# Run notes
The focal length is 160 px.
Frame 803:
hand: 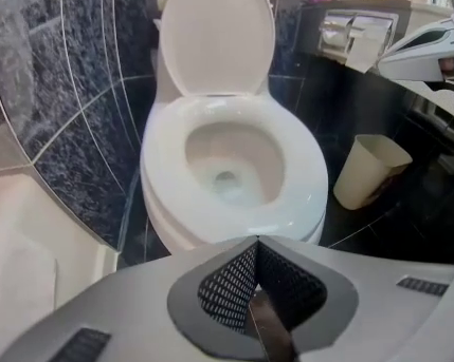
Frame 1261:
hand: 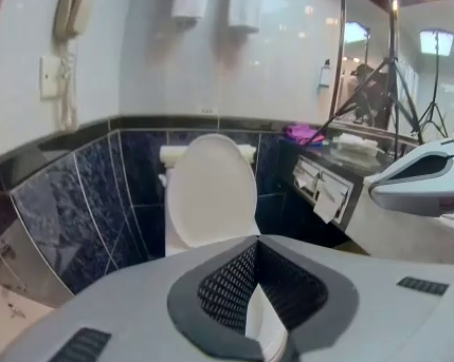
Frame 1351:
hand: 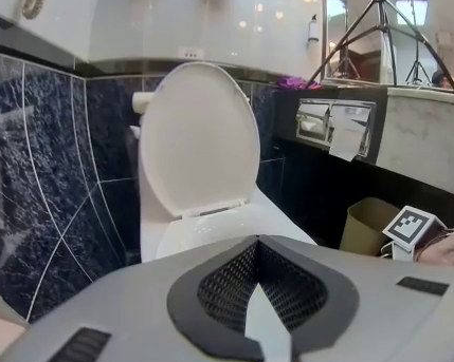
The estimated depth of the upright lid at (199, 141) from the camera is 46.0 cm.
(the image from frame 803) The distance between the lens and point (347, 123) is 73.1 cm.
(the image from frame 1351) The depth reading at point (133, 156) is 62.6 cm.
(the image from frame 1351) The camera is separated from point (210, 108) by 44.9 cm.
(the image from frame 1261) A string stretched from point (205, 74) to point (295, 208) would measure 103.0 cm.
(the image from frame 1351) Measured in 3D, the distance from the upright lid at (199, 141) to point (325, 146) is 43.2 cm.
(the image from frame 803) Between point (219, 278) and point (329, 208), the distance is 77.1 cm.
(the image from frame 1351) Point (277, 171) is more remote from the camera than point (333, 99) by 49.6 cm.
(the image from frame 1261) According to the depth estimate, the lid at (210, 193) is 64.4 cm from the camera.
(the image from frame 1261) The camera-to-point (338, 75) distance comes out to 70.0 cm.
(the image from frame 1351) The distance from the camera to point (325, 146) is 49.2 cm.
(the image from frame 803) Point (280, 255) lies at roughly 8.4 cm from the camera.
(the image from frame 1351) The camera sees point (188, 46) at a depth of 49.9 cm.
